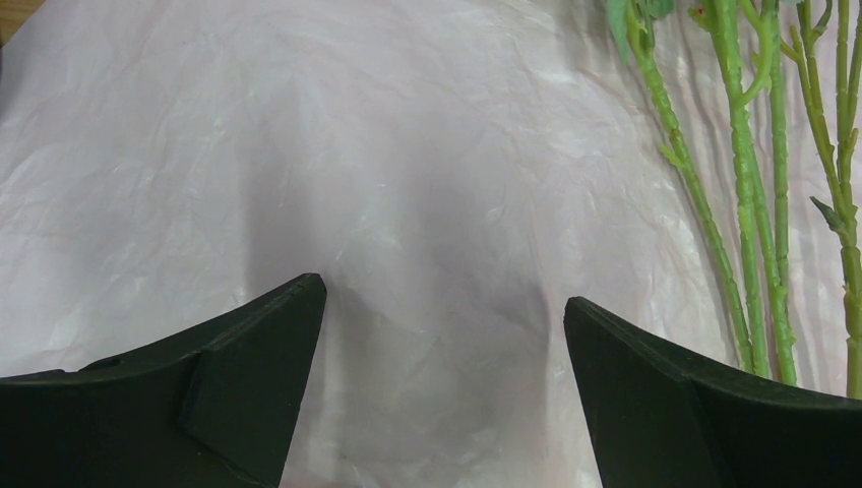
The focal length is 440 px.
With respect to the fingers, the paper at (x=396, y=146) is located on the left.
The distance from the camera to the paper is 17.0 cm.
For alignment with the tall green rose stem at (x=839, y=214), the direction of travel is right.
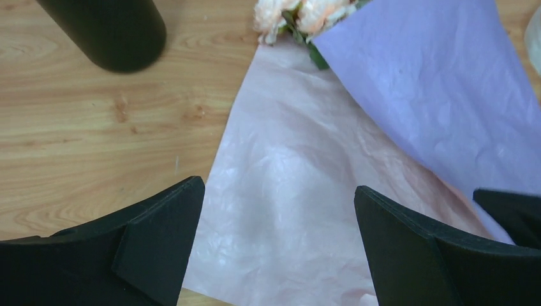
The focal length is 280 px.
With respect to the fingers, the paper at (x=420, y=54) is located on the right.
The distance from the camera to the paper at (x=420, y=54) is 29.0 cm.
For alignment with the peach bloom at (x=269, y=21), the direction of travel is left.
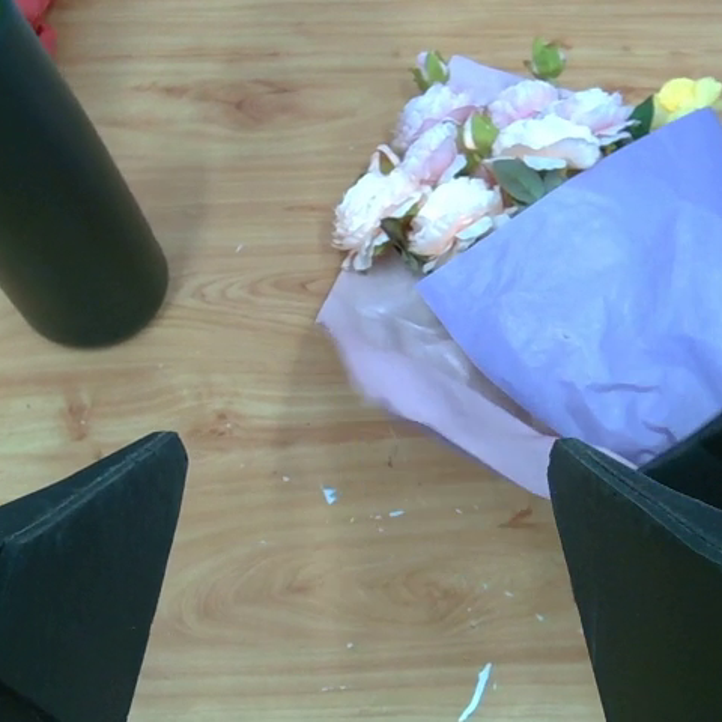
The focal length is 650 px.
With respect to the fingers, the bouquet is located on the right.
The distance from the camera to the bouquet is 38.4 cm.
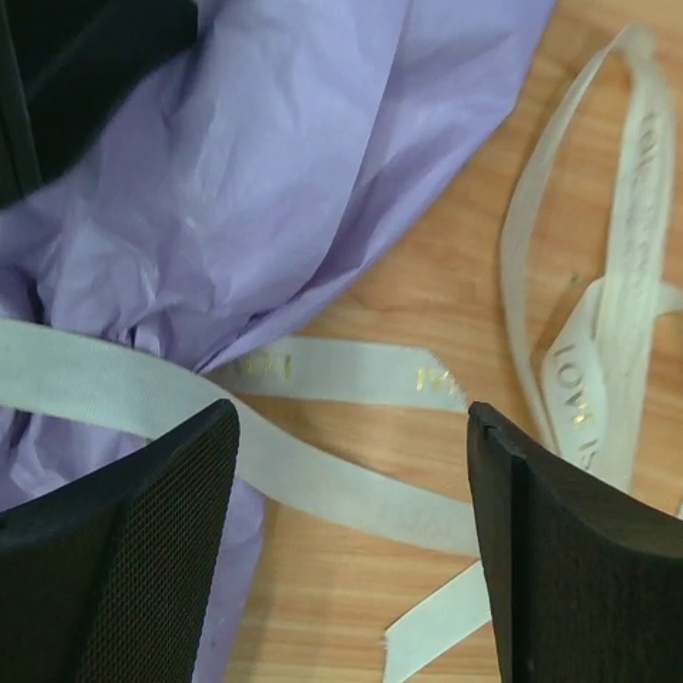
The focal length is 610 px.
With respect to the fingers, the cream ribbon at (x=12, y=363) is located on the left.
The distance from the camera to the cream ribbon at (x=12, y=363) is 17.3 cm.
